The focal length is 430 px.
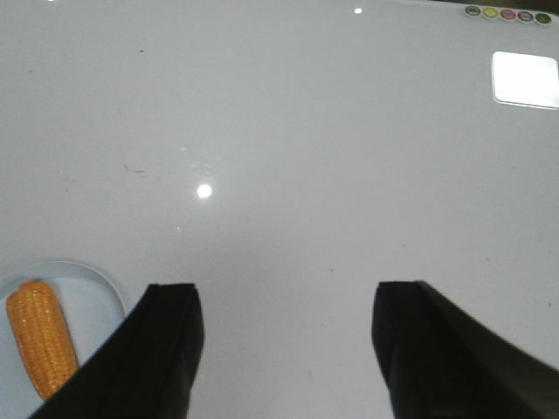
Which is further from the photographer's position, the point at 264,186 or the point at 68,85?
the point at 68,85

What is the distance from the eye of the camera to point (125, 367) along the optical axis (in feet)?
0.260

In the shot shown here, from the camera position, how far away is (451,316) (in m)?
0.090

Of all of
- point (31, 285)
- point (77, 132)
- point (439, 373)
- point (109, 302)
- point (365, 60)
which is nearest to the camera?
point (439, 373)

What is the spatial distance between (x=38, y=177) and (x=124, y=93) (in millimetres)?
164

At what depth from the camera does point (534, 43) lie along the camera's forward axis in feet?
2.209

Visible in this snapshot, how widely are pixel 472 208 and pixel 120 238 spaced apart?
43.4 centimetres

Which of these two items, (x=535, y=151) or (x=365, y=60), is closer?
(x=535, y=151)

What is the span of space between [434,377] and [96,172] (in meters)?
0.551

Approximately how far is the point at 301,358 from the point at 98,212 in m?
0.299

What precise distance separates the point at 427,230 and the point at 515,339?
14.6 centimetres

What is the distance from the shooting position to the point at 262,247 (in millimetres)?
514

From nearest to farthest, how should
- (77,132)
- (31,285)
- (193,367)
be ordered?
(193,367) < (31,285) < (77,132)

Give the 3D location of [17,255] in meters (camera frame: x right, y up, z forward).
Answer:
(-0.302, -0.065, 0.507)

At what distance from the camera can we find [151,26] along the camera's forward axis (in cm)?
68.2

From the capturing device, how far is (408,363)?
8.5 centimetres

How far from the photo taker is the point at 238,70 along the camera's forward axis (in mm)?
643

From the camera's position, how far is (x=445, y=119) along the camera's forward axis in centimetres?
60.5

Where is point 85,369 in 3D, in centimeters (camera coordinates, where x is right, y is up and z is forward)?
(-3.5, -3.1, 7.8)

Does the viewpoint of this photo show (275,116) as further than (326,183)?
Yes

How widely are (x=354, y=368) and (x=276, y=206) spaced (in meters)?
0.206

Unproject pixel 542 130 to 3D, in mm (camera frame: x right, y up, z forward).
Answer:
(366, 95, 597)

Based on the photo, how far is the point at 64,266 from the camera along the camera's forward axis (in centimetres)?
49.8
